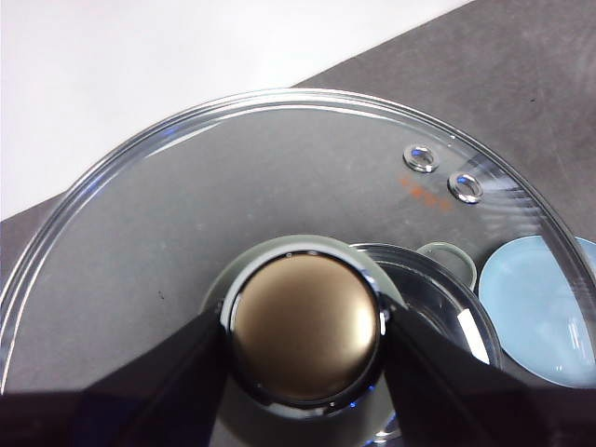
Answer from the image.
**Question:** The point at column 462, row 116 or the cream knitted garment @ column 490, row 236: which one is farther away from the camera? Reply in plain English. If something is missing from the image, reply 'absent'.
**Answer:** absent

**Question:** distance from camera to the point at column 187, row 268? No need to be exact. Reply in plain English.
**Answer:** Looks like 60cm.

**Question:** Distance from camera to the point at column 510, row 35: does it exceed 30cm?
**Answer:** yep

**Question:** How far off is the plate @ column 540, row 306 from whoever took this picture? No need to be exact. Reply in plain English. If something is missing from the image, reply 'absent'.
**Answer:** 54cm, roughly.

